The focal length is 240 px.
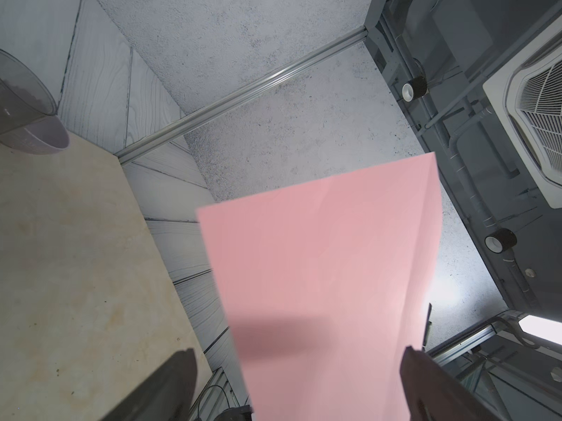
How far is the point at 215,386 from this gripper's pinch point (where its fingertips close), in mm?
733

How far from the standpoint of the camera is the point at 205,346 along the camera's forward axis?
738 mm

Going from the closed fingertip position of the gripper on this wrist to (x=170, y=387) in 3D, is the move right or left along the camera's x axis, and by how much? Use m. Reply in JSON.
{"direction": "left", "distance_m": 0.039}

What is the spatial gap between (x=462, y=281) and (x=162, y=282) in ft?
3.19

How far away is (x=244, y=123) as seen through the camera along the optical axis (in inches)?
33.18

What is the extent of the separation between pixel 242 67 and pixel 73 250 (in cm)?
63.7

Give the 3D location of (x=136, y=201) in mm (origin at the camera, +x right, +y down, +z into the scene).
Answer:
(-449, -24, 759)

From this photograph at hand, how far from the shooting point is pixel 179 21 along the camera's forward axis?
58.0cm

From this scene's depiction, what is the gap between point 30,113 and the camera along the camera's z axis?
346mm

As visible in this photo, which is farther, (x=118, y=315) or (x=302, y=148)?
(x=302, y=148)

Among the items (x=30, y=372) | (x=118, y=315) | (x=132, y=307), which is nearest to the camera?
(x=30, y=372)

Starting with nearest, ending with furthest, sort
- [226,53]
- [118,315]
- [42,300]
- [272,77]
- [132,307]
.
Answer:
[42,300] < [118,315] < [132,307] < [226,53] < [272,77]

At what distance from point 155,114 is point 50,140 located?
1.037 feet

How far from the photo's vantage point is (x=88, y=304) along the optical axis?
1.424 feet

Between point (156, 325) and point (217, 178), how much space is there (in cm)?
44.8

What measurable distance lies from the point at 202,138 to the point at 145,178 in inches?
8.64

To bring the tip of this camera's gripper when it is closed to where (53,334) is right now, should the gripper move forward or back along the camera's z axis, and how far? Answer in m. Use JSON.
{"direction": "forward", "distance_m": 0.263}

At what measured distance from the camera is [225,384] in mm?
714

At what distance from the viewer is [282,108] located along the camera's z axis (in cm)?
84.8

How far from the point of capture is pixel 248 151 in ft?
2.73

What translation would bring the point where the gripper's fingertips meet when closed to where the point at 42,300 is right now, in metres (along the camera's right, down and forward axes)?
(-0.363, 0.072, 0.273)

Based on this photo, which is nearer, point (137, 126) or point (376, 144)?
point (137, 126)

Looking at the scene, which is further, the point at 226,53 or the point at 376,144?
the point at 376,144

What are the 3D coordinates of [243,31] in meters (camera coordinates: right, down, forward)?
(-0.100, -0.453, 0.669)

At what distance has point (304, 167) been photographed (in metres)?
0.82

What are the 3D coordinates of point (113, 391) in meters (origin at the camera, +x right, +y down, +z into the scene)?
(-0.280, 0.284, 0.394)

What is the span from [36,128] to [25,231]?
193 mm
